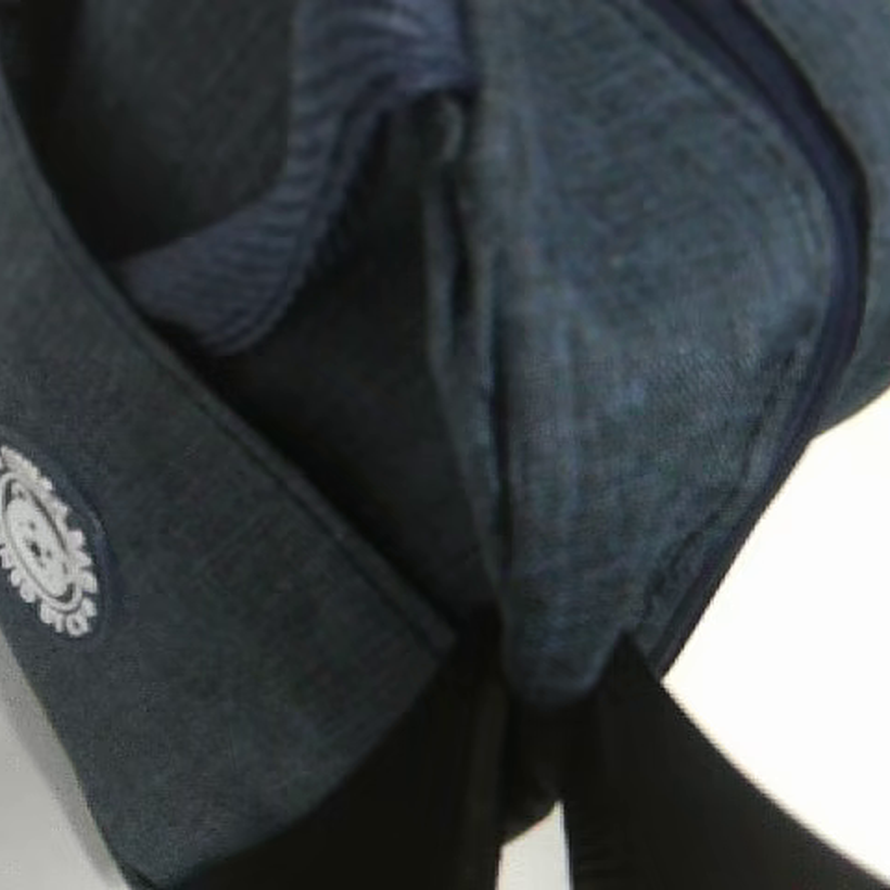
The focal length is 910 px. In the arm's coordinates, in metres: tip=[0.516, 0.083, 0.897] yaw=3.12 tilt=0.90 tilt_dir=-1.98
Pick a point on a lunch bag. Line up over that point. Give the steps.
Lunch bag: pixel (673, 279)
Where the gripper would land: (308, 761)
Error right in the image ≈ -0.006 m, ignoring height (the point only appears right of the landing spot because of the viewpoint)
Error up in the image ≈ 0.037 m
Image right, in the arm's axes = (cos(yaw), sin(yaw)) = (cos(3.12), sin(3.12)) = (-1.000, 0.022)
Image up, in the arm's axes = (-sin(yaw), cos(yaw)) = (-0.022, -1.000)
Move = error right × image right + error up × image up = -0.006 × (-1.000, 0.022) + 0.037 × (-0.022, -1.000) = (0.005, -0.037) m
Goal = tip + move = (0.516, 0.083) + (0.005, -0.037) = (0.521, 0.046) m
Distance to move = √(0.005² + (-0.037)²) = 0.037 m
Lined up before moving (within 0.02 m)? 0.037 ≥ 0.02, so no
